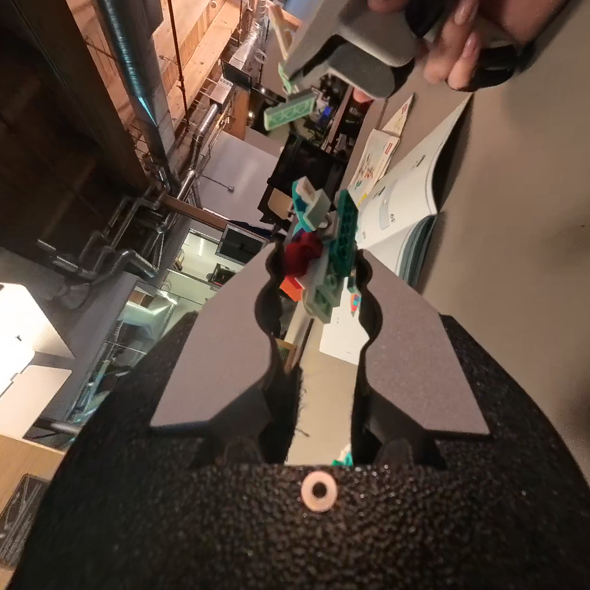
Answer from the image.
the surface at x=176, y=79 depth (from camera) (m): 4.95
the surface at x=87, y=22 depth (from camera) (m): 2.86
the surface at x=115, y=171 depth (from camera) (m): 4.46
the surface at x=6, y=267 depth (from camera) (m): 2.90
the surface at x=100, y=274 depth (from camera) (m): 4.61
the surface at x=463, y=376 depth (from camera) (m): 0.07
